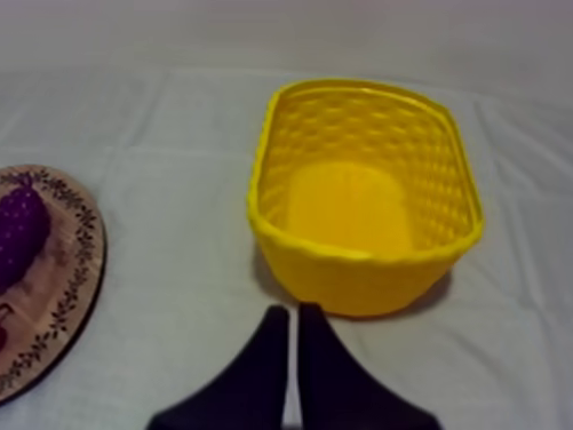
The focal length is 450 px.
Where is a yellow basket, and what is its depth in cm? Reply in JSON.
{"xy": [366, 210], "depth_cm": 45.7}
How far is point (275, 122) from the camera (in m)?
0.400
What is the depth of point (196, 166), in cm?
48.9
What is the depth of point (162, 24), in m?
0.586
